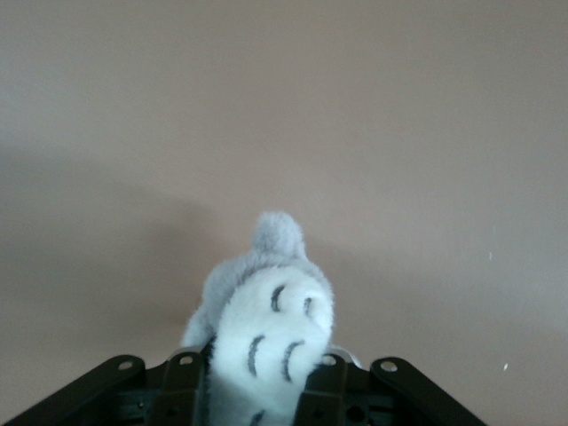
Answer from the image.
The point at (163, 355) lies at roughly 25cm from the camera.
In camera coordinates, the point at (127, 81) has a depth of 23cm.
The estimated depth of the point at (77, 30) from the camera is 23cm.
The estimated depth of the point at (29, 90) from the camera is 22cm.
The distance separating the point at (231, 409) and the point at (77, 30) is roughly 25cm.
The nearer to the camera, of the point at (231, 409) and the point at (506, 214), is the point at (231, 409).
